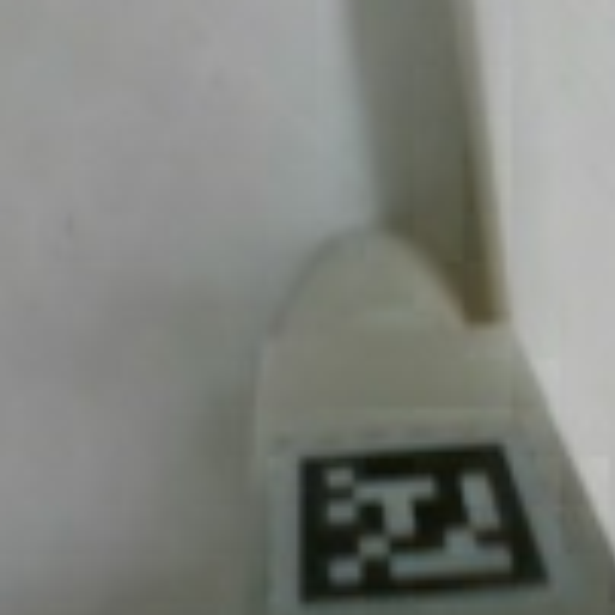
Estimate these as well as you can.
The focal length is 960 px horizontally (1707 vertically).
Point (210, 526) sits 0.149m from the camera.
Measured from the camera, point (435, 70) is 0.138m away.
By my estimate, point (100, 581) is 0.151m from the camera.
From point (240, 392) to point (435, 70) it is 0.040m.
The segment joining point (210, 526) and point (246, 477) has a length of 0.007m.
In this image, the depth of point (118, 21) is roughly 0.139m.
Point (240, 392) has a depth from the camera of 0.146m.
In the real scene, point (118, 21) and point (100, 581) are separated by 0.048m, point to point.
